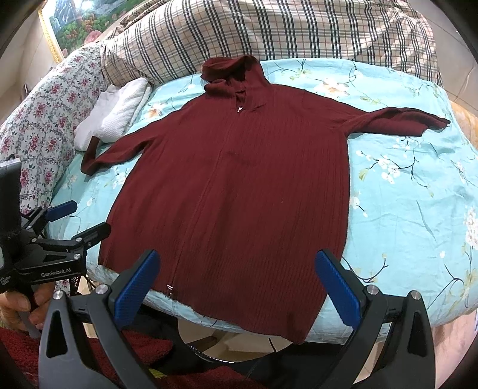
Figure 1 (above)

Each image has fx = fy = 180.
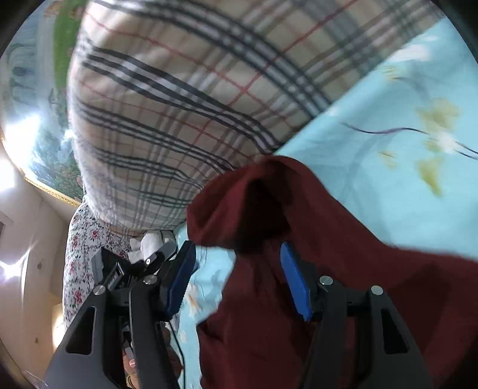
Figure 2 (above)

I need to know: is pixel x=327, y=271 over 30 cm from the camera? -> No
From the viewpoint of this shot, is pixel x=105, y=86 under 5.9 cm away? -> No
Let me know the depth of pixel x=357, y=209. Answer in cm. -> 13.9 cm
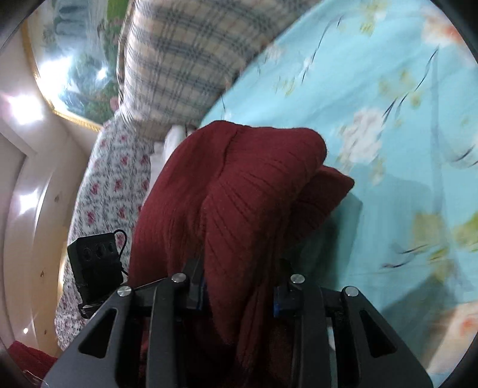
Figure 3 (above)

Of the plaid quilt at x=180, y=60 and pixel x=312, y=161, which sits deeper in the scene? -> The plaid quilt at x=180, y=60
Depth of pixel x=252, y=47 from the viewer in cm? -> 27.5 cm
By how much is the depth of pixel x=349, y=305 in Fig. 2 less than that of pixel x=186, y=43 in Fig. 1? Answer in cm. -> 40.5 cm
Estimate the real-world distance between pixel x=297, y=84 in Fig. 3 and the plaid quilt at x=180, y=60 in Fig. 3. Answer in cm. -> 29.4 cm
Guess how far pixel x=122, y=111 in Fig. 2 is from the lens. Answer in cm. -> 16.9 cm
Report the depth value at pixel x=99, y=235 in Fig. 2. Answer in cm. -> 56.5 cm
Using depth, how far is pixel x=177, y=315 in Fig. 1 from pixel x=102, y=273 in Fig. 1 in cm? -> 19.4 cm
